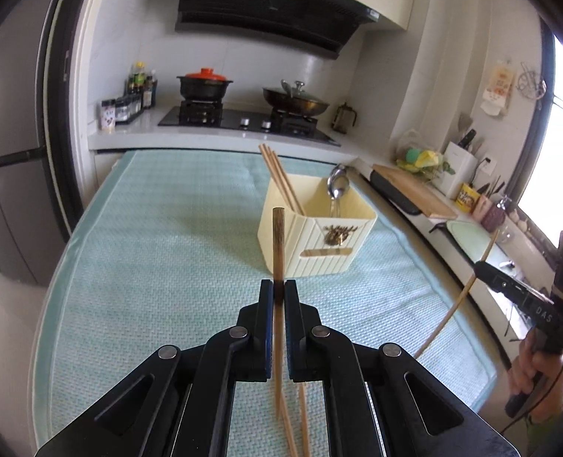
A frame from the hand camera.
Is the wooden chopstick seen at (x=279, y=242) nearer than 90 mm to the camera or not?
nope

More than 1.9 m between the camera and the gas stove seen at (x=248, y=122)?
nope

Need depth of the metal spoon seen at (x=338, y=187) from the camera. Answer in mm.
409 mm

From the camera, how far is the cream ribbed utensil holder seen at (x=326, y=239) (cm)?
32.8 cm

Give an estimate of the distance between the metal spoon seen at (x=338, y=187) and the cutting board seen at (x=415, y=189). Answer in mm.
475 mm

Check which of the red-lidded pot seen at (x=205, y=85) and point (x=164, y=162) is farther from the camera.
the red-lidded pot seen at (x=205, y=85)

